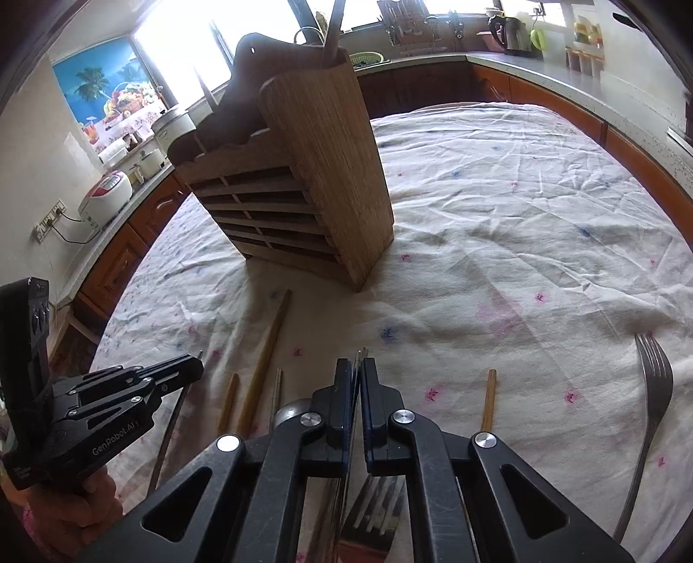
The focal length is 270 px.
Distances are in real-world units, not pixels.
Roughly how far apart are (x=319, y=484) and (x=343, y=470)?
63mm

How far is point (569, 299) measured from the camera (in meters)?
0.121

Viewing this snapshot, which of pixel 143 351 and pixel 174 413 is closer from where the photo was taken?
pixel 174 413

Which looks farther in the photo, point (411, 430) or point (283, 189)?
point (283, 189)

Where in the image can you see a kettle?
(511,30)

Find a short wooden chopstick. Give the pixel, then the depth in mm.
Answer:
[489, 402], 110 mm

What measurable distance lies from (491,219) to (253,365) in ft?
0.665

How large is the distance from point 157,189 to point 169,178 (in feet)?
0.338

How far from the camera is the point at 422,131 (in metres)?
0.307

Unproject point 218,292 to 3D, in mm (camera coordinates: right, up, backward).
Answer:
(-126, 5, -230)

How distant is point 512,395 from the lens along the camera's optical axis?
0.353 feet

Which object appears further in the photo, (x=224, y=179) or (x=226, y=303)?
(x=226, y=303)

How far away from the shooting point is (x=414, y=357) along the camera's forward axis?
13.9cm

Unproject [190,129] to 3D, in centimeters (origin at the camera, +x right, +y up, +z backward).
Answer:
(-102.7, 106.9, -121.1)

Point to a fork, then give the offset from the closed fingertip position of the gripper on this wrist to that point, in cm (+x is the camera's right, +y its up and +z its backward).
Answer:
(372, 510), offset (0.8, -6.1, 3.6)

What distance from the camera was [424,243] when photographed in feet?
0.605

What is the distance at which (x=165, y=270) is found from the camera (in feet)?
1.020

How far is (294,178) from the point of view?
0.117 metres

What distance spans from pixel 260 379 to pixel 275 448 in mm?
100

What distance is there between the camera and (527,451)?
0.088 m
